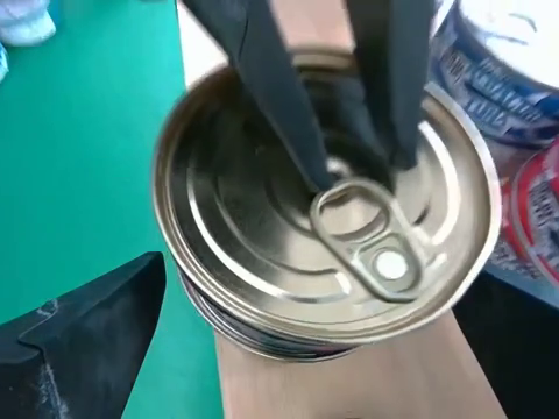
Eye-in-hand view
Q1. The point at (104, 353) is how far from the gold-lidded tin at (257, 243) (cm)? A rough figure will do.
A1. Measured in 3D, the distance from the gold-lidded tin at (257, 243) to the point at (104, 353) is 4 centimetres.

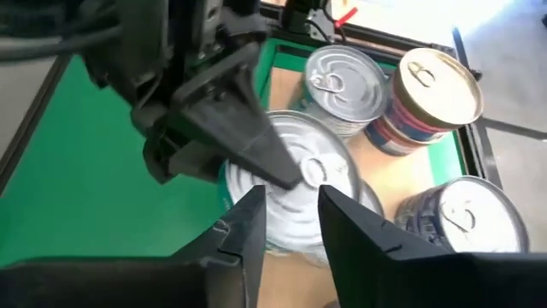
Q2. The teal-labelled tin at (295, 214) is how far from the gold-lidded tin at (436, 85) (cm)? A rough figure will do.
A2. Measured in 3D, the distance from the gold-lidded tin at (436, 85) to the teal-labelled tin at (295, 214) is 19 centimetres.

